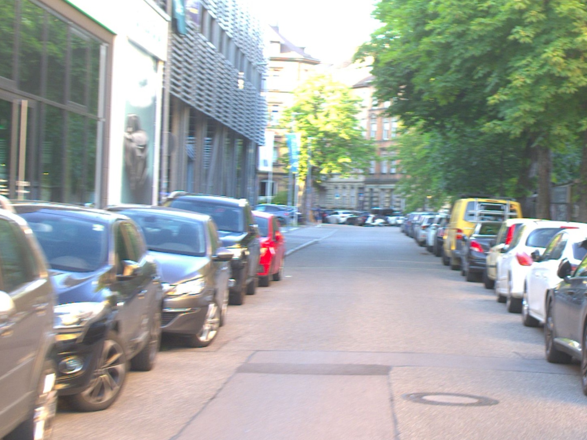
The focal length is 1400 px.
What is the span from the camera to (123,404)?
10431 millimetres

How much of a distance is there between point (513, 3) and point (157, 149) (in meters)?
9.22

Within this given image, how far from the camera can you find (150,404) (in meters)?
11.1

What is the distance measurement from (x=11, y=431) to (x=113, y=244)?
4204mm

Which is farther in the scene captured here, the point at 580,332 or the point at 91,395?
the point at 580,332

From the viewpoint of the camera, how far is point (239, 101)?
5147cm

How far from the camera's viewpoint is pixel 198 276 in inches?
598

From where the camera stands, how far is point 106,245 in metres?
11.7

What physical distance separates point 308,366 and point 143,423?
164 inches

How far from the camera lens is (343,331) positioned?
1807 cm

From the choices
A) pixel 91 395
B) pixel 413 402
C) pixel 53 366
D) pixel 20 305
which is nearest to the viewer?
pixel 20 305

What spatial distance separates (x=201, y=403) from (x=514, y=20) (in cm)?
2263

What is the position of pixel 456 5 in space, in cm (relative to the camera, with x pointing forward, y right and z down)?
(3541, 414, -543)

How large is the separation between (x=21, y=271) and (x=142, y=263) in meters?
4.16

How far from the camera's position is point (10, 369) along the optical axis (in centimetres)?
712

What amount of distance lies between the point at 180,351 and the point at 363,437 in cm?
624

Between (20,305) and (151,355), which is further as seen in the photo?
(151,355)

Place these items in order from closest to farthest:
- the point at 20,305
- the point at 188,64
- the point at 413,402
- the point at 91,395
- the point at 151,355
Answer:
the point at 20,305
the point at 91,395
the point at 413,402
the point at 151,355
the point at 188,64

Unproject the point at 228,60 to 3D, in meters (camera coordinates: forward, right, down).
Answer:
(46.95, -2.18, -5.34)

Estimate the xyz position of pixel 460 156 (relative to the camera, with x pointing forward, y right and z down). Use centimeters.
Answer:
(6189, 741, -277)

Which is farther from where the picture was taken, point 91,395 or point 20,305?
point 91,395

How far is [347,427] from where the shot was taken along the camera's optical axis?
32.7 feet

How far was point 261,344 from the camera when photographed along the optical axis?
16.3 meters
